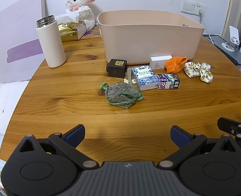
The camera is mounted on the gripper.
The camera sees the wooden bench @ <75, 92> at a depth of 10.7 inches.
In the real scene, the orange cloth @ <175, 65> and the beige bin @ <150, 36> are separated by 3.5 inches, point to point.
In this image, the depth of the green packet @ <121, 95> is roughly 8.9 inches.
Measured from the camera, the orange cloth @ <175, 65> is 11.1 inches away.
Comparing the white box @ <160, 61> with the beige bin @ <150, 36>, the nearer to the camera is the beige bin.
